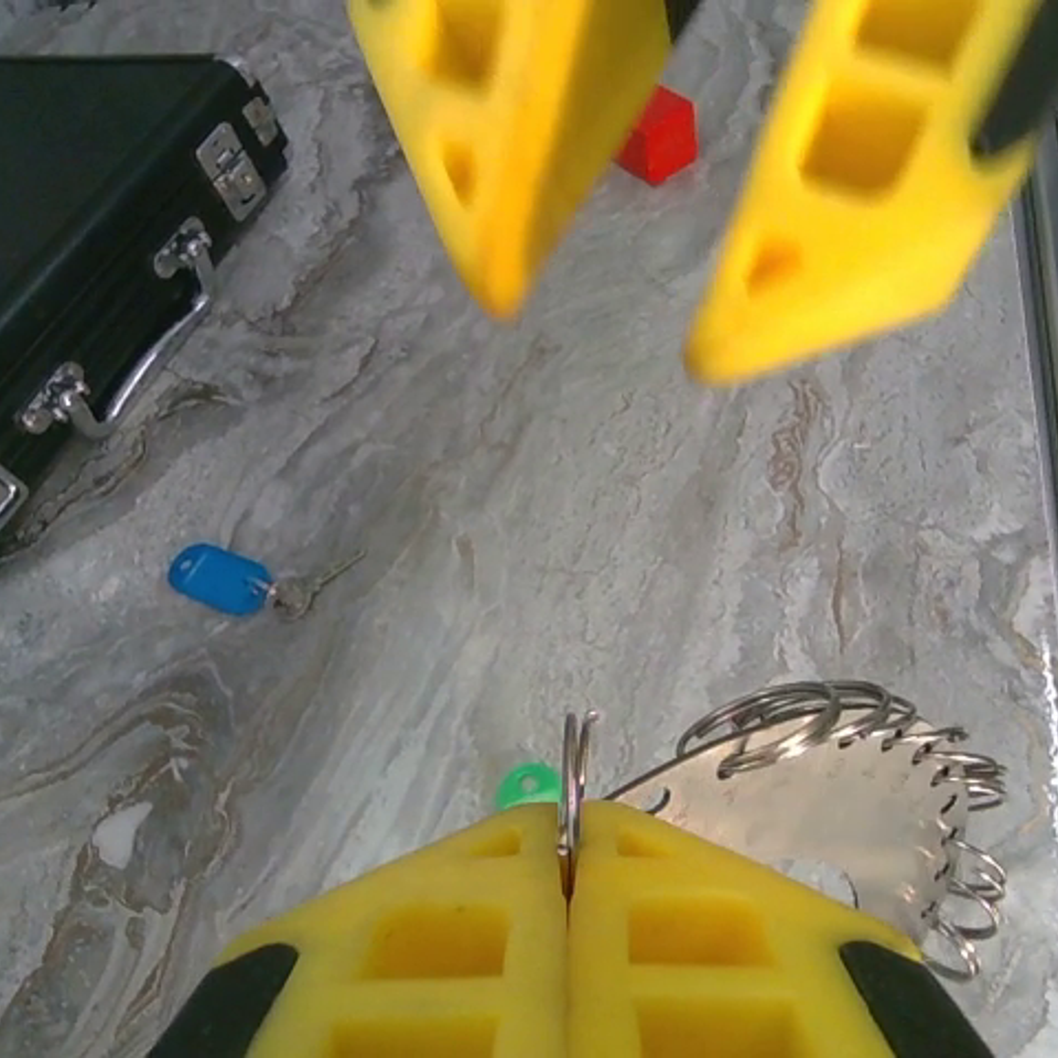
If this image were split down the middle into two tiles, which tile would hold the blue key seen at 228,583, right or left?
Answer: Left
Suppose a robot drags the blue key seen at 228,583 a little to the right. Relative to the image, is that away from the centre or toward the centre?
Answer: Toward the centre
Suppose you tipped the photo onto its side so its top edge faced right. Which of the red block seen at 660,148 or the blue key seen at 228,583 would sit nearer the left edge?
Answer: The blue key
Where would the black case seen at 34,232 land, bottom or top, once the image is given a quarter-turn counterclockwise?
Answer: Bottom
